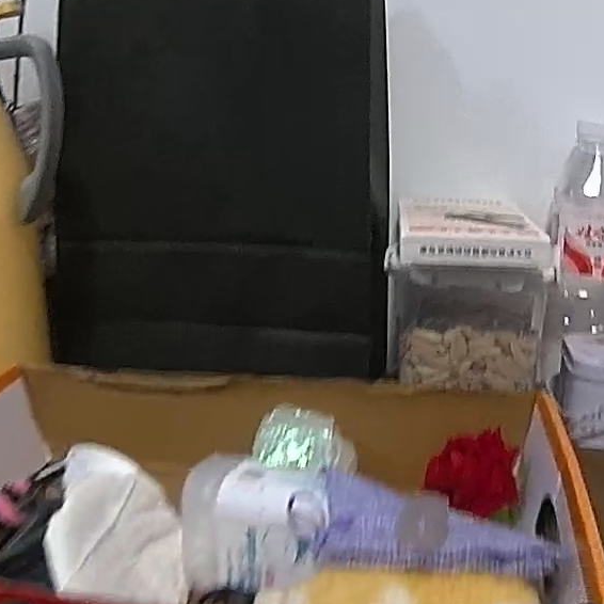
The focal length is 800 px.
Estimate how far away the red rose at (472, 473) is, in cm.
44.0
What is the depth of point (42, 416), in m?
0.498
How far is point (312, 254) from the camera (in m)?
0.560
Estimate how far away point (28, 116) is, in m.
0.569
